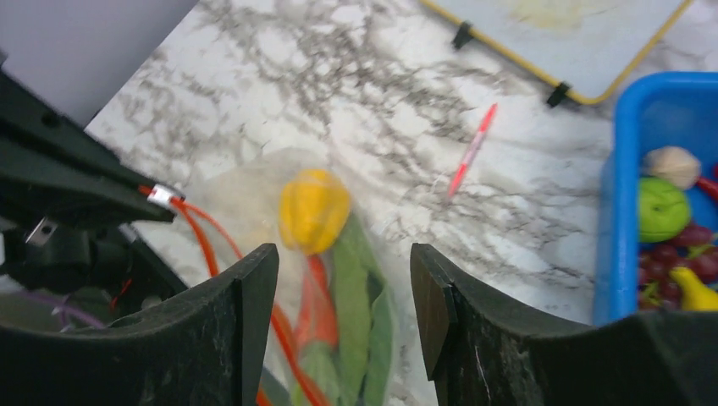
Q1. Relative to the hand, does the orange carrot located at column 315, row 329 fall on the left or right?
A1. My answer: left.

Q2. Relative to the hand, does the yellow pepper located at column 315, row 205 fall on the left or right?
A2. My answer: left.

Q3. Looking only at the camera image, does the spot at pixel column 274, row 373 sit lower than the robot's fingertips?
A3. Yes.

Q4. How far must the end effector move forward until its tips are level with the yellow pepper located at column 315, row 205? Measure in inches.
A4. 6.9 inches forward.

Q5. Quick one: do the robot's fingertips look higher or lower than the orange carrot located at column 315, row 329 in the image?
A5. In the image, the robot's fingertips appear higher than the orange carrot located at column 315, row 329.

